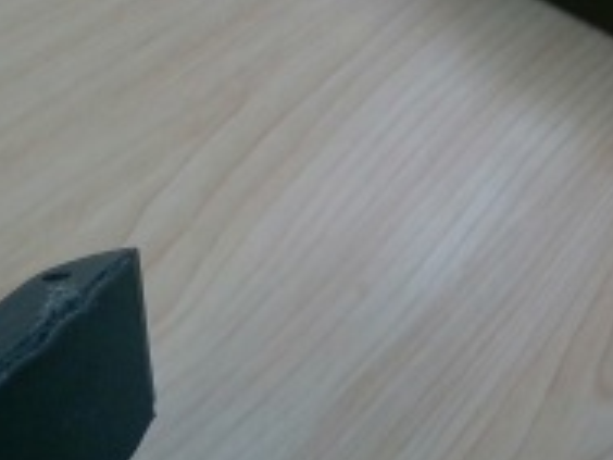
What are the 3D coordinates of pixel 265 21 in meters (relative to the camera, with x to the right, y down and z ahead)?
(-0.012, -0.068, 0.238)

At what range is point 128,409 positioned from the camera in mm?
89

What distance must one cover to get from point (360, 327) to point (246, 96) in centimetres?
8.6

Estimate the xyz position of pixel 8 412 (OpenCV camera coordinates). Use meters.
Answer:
(-0.027, 0.017, 0.069)

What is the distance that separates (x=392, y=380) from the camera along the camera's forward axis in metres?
0.163

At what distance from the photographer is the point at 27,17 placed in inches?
9.99

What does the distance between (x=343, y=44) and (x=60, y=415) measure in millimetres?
175

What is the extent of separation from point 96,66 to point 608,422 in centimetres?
18.4

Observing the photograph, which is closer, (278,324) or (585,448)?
(585,448)

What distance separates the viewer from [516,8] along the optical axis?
228 millimetres

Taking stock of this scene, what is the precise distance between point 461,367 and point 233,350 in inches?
2.15

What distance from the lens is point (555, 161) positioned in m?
0.191

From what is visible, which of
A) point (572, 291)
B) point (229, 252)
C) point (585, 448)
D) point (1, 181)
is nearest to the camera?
point (585, 448)

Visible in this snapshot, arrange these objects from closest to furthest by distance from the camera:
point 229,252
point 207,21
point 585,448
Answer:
point 585,448
point 229,252
point 207,21

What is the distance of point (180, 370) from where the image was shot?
0.172 m

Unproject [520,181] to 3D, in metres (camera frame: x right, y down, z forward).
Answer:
(0.059, -0.013, 0.189)

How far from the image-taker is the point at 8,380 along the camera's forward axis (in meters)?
0.069

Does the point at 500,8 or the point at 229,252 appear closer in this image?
the point at 229,252

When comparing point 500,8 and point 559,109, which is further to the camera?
point 500,8

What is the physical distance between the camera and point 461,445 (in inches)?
5.97

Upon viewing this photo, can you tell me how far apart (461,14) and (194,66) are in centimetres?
8.7

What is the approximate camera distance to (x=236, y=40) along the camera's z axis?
0.234 m
